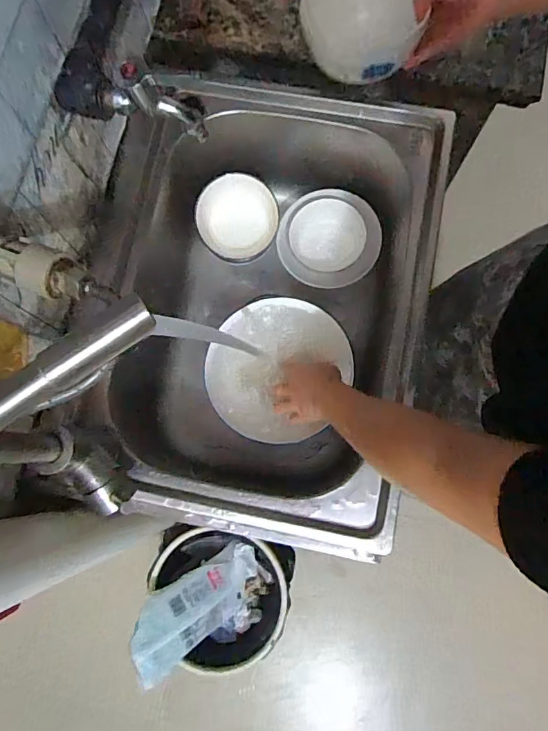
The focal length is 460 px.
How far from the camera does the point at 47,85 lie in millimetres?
412

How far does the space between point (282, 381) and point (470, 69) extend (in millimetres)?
449

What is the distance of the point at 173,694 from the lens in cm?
111.0

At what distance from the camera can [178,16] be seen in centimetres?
59.0

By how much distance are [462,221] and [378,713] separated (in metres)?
1.030

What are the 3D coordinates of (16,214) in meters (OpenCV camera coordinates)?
(-0.229, -0.134, 0.411)

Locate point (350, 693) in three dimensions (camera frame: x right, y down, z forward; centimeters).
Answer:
(17.5, 75.1, 106.0)

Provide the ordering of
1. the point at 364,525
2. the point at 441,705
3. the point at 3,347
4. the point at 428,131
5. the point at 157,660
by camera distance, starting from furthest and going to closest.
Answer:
1. the point at 441,705
2. the point at 157,660
3. the point at 428,131
4. the point at 364,525
5. the point at 3,347

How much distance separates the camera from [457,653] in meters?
1.053

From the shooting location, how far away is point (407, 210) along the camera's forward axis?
2.004 feet

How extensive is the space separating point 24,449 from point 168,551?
0.586 meters

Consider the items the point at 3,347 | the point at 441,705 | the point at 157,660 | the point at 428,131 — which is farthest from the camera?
the point at 441,705

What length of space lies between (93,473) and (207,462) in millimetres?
235

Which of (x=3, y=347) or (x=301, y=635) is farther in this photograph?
(x=301, y=635)

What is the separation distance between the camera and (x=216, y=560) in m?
0.903

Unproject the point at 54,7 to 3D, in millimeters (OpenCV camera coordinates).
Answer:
(-194, -316, 408)

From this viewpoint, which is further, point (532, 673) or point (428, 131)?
point (532, 673)

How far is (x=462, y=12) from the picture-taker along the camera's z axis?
1.485 feet

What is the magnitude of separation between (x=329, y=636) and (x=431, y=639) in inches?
9.23

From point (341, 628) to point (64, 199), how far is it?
107.5cm

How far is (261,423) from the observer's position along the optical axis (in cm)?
59.4

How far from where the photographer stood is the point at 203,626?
0.824 meters

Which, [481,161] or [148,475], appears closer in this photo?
[148,475]
